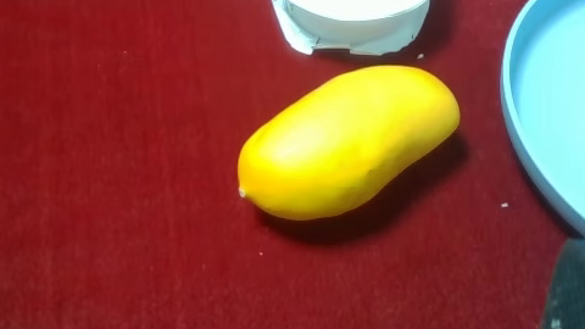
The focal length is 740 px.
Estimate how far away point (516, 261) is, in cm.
37.0
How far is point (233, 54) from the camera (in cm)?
43.4
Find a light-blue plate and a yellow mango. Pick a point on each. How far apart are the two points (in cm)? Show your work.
Light-blue plate: pixel (552, 59), depth ≈ 42.8 cm
Yellow mango: pixel (317, 162), depth ≈ 34.0 cm
Offset in the image plane ≈ 15.6 cm
Depth offset = 42.8 − 34.0 = 8.8 cm
Straight-line distance = √(offset in the image plane² + depth offset²) = √(15.6² + 8.8²) = 17.9 cm
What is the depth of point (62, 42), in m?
0.438
